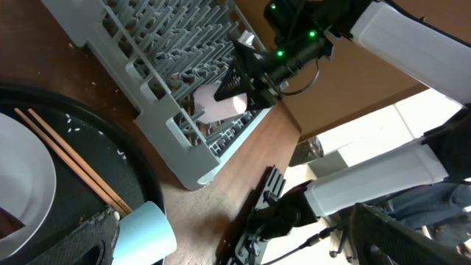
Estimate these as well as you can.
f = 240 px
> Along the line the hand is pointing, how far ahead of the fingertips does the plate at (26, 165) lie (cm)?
16.7 centimetres
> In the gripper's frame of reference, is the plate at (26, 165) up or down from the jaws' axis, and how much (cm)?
down 8.8 centimetres
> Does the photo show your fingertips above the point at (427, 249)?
yes
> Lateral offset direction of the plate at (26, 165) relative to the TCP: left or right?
left
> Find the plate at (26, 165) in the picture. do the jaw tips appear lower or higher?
lower
